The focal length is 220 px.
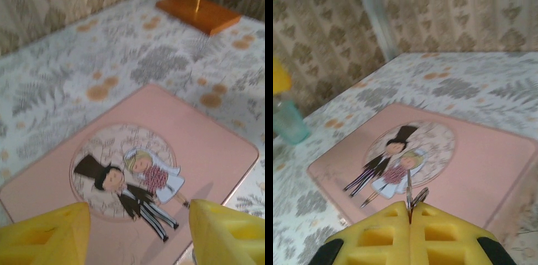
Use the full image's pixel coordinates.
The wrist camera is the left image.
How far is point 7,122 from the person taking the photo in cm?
39.4

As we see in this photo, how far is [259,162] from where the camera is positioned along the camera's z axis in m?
0.32

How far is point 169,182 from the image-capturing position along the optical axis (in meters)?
0.22

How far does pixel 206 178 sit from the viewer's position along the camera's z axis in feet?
0.73

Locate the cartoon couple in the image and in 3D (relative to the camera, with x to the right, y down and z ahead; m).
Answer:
(155, 179), at (0.025, 0.050, 0.225)

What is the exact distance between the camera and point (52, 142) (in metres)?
0.36

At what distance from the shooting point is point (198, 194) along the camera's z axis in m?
0.21

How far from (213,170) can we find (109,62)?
1.178ft

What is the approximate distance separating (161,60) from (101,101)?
177mm

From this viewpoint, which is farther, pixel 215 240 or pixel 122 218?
pixel 122 218

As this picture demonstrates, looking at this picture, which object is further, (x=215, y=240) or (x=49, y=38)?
(x=49, y=38)

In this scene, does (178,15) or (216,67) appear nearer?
(216,67)

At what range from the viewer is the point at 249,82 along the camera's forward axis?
1.415 feet

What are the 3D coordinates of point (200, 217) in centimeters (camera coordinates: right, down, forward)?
(2.5, 3.2, 7.9)

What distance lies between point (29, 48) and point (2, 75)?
0.11 m

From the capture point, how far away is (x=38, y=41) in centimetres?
55.8

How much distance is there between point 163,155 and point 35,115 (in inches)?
10.80

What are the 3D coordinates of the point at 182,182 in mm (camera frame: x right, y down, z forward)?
(52, 51, 223)
